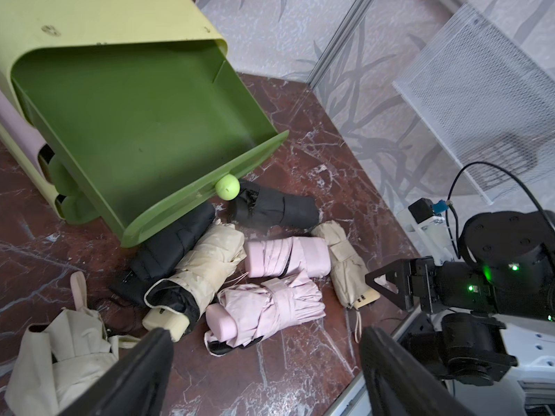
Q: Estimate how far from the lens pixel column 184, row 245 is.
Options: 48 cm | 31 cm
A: 31 cm
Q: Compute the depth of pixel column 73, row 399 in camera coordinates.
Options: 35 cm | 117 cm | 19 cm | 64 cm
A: 19 cm
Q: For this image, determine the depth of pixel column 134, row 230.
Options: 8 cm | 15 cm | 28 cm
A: 15 cm
